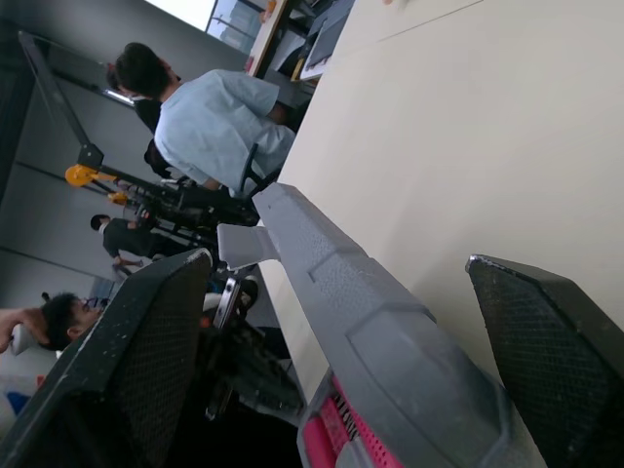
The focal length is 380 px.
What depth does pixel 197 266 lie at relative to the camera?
89 mm

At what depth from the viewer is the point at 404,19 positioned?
0.436 m

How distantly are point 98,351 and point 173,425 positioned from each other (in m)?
0.026

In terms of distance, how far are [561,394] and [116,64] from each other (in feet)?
4.414

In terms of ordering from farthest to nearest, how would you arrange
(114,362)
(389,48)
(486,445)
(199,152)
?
(199,152) → (389,48) → (486,445) → (114,362)

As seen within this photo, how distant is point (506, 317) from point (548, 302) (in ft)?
0.046

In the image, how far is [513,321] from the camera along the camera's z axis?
0.077 meters

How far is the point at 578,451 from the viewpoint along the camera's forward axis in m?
0.061

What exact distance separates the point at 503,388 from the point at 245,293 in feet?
0.769

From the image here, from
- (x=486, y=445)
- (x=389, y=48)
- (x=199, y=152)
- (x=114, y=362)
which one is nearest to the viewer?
(x=114, y=362)

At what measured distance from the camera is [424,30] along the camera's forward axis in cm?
38.0

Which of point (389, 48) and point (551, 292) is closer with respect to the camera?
point (551, 292)

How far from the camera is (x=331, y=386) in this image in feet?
0.843

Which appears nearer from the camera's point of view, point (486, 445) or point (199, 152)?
point (486, 445)

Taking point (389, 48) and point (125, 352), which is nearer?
point (125, 352)

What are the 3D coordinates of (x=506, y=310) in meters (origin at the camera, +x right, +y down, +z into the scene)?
(0.041, 0.016, 0.080)

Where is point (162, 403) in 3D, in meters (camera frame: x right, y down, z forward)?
(-0.027, 0.030, 0.068)

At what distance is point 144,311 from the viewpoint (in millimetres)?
63

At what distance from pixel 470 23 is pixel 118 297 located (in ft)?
1.123

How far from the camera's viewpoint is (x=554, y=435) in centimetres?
6.6

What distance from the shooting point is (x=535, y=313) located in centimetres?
7.0

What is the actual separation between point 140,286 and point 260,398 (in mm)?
206

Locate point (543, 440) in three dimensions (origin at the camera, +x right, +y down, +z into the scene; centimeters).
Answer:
(4.2, 3.7, 6.9)
